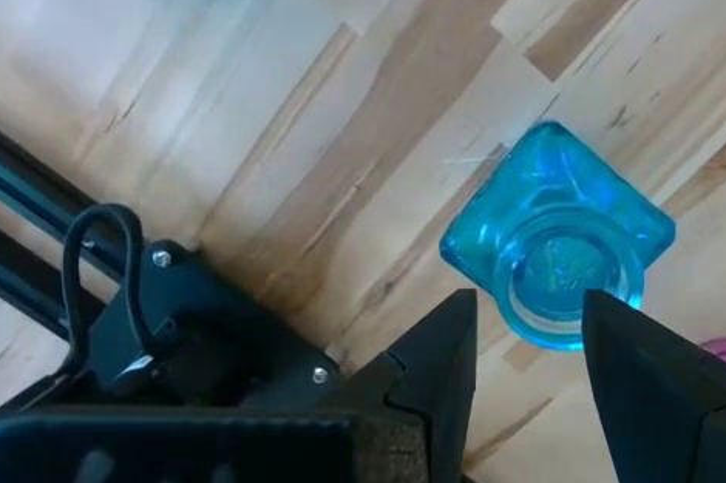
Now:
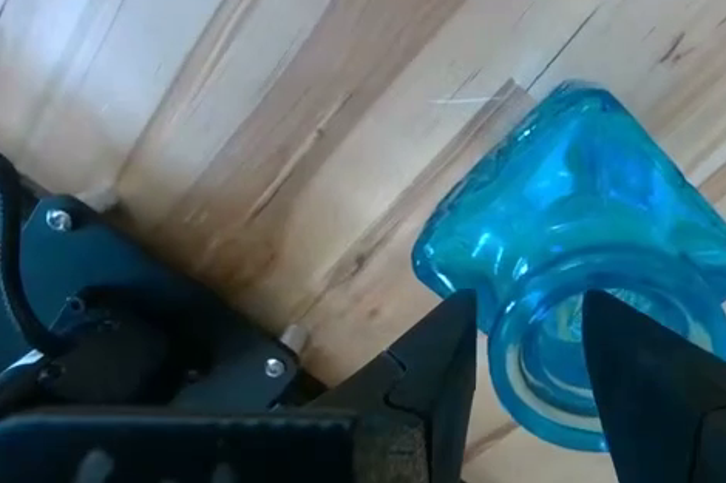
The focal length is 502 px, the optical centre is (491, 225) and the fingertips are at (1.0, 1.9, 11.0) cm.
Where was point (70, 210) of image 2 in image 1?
[171, 251]
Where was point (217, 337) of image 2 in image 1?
[274, 350]
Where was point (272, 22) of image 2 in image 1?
[326, 107]
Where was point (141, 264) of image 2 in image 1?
[217, 292]
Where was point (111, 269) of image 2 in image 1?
[196, 296]
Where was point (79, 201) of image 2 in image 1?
[177, 244]
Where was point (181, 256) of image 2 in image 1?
[246, 287]
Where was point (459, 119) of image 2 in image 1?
[464, 174]
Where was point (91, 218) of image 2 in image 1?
[184, 257]
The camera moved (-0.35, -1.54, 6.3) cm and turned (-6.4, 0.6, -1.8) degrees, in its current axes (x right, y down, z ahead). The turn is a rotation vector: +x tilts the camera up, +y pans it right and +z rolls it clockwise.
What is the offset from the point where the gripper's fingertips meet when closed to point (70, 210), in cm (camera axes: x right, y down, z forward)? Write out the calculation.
Match in image 1: (171, 251)
Lens distortion: small
With the camera's turn undone = (171, 251) rotated by (6.4, -0.6, 1.8) degrees = (163, 185)
Parallax in x = 163 − 70 = 93 px
Pixels from centre = 163 − 491 = -328 px
Depth = (focal length × move right − pixels from centre × move ahead) / parallax = (502 × (-0.35) − (-328) × 6.3) / 93 = (-175.7 − (-2066.4)) / 93 = 1890.7 / 93 = 20.3 cm
Right of the camera ≈ -17.3 cm
Down from the camera ≈ -0.6 cm
From the fingertips = (right, down, depth) − fingertips = (-17.3, -0.6, 20.3) − (1.0, 1.9, 11.0) = (-18.3, -2.5, 9.3) cm
Is that point where the fingertips would close? no
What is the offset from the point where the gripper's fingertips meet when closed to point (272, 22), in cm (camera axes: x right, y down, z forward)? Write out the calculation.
Match in image 1: (326, 107)
Lens distortion: small
With the camera's turn undone = (326, 107) rotated by (6.4, -0.6, 1.8) degrees = (319, 40)
Parallax in x = 319 − 272 = 47 px
Pixels from centre = 319 − 491 = -172 px
Depth = (focal length × move right − pixels from centre × move ahead) / parallax = (502 × (-0.35) − (-172) × 6.3) / 47 = (-175.7 − (-1083.6)) / 47 = 907.9 / 47 = 19.3 cm
Right of the camera = (x − centre x) × depth / focal length = (272 − 491) × 19.3 / 502 = -8.4 cm
Down from the camera = (y − centre y) × depth / focal length = (22 − 225) × 19.3 / 502 = -7.8 cm
From the fingertips = (right, down, depth) − fingertips = (-8.4, -7.8, 19.3) − (1.0, 1.9, 11.0) = (-9.4, -9.7, 8.3) cm
Is that point where the fingertips would close? no
